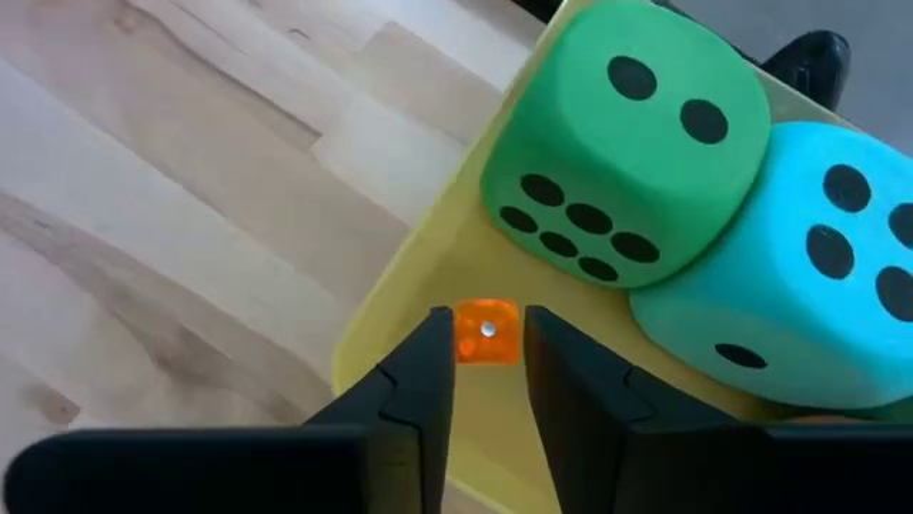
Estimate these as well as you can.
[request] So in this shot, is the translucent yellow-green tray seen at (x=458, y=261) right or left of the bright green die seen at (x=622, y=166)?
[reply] Left
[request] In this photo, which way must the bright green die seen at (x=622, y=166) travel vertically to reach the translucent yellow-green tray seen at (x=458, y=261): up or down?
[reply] Down
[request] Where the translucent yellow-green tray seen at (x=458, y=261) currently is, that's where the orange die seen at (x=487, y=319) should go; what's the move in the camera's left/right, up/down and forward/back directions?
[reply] Left by 0.5 cm / up by 1.1 cm / forward by 10.4 cm
